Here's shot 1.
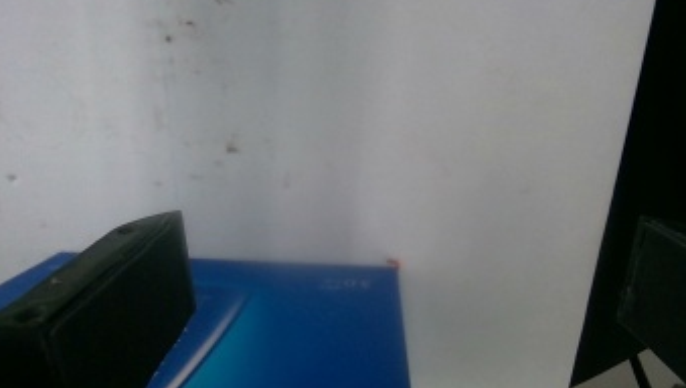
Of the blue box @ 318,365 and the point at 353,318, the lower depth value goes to the blue box @ 318,365.
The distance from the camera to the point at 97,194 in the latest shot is 12.2 inches.
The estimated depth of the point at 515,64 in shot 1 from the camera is 10.7 inches.
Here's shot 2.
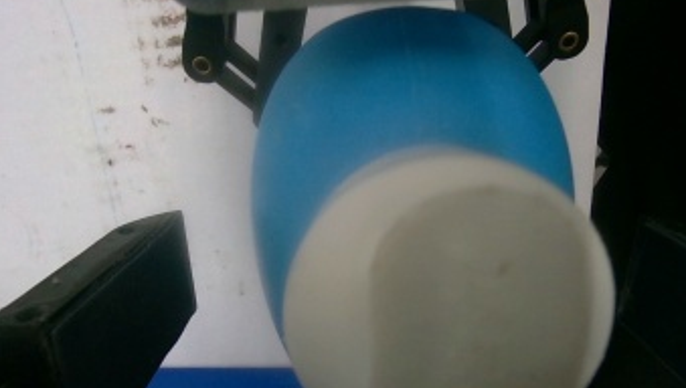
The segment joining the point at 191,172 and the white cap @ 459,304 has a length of 9.5 inches.
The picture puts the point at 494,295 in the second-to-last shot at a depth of 12.4 inches.
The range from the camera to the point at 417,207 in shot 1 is 11.8 inches.
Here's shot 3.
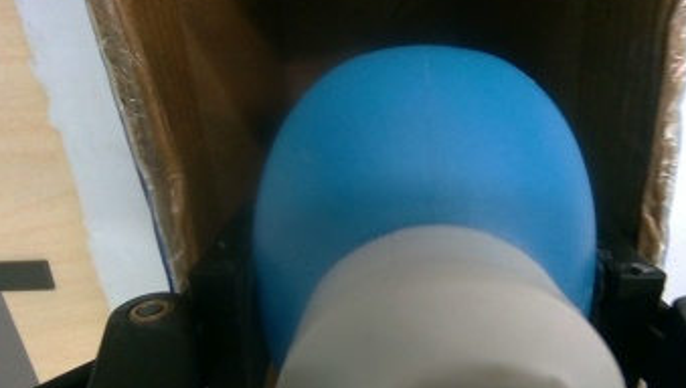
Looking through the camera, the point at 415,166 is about 2.8 inches away.
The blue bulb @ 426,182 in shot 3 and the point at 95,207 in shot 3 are 10.2 inches apart.
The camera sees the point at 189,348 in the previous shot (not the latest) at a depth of 12.1 inches.
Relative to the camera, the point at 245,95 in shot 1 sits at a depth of 11.3 inches.
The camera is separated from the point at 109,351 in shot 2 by 2.7 inches.
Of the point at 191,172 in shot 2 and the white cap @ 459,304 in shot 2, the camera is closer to the white cap @ 459,304 in shot 2.
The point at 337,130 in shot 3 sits 3.0 inches from the camera.
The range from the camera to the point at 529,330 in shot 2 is 2.5 inches.
